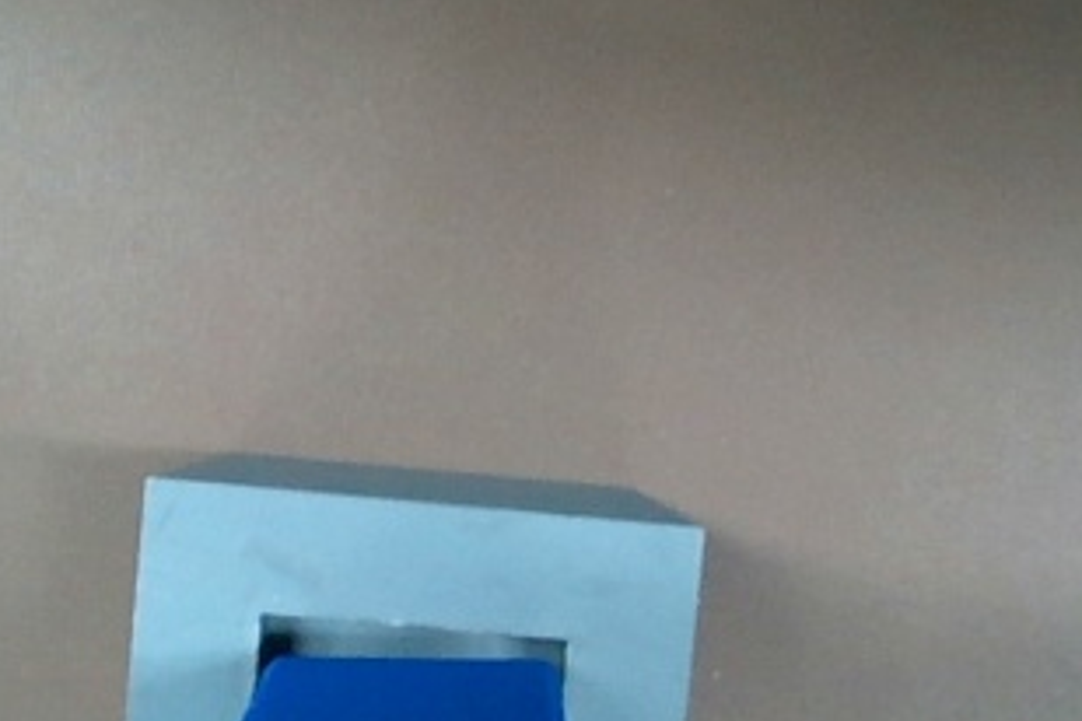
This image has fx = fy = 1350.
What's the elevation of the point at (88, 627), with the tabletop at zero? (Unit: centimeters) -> 0.0
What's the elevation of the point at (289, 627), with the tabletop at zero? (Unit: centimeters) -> 7.6
